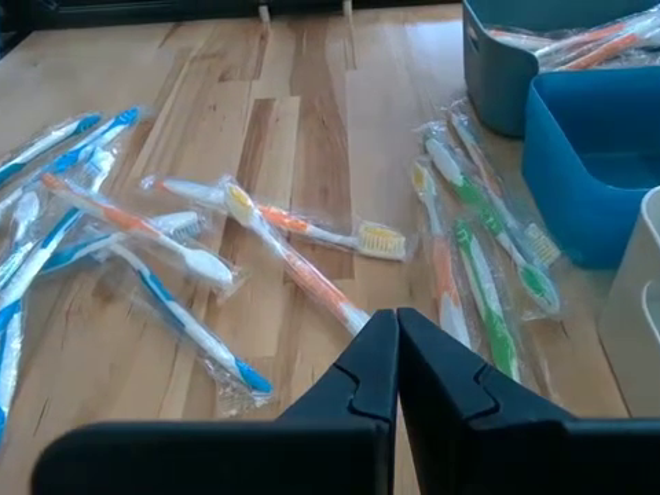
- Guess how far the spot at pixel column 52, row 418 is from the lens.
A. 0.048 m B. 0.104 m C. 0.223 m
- C
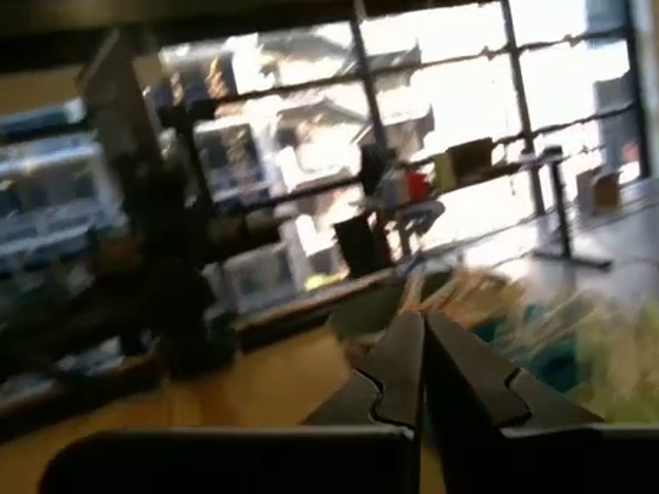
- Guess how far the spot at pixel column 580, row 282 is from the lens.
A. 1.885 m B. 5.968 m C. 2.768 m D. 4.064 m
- C
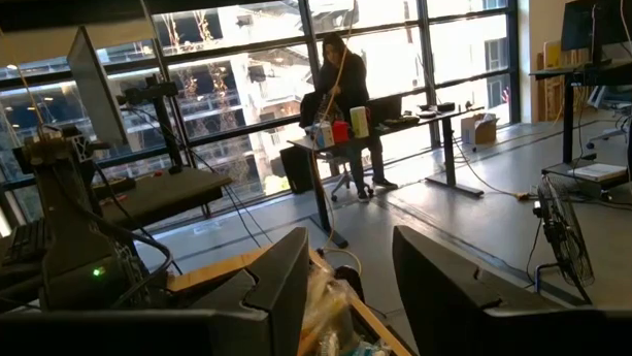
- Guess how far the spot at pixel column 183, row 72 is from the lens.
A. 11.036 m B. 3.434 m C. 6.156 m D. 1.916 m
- B
